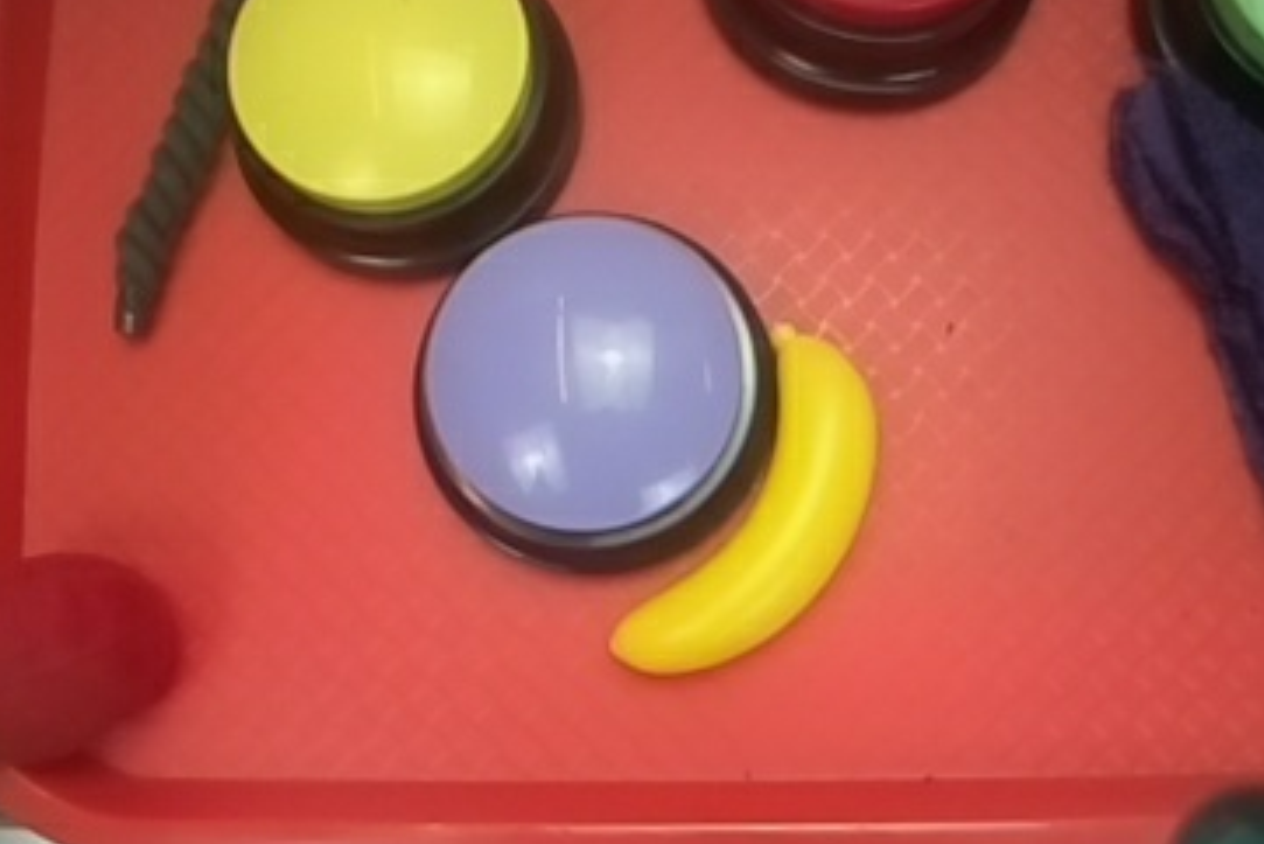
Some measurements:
(1) How wide do my fingers need to spread to hold the purple button? Answer in mm.
Solution: 81 mm.
(2) What depth does the camera see the purple button at? Answer in mm.
Solution: 256 mm.
